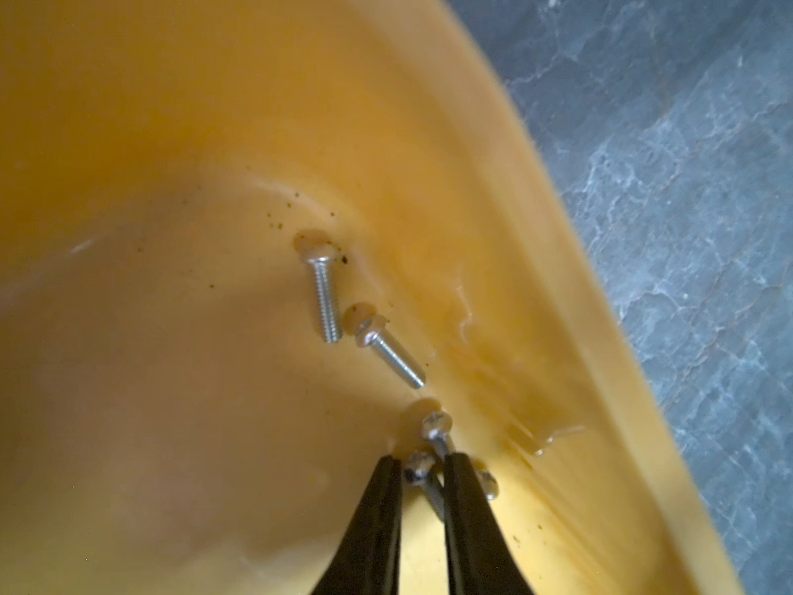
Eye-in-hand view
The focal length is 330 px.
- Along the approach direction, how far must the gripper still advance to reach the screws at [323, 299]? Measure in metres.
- Looks like 0.014 metres.
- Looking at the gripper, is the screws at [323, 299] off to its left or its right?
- Left, that's it.
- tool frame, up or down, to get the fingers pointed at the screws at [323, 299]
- Shift up.
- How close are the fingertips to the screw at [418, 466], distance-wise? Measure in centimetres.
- It measures 0.4 centimetres.
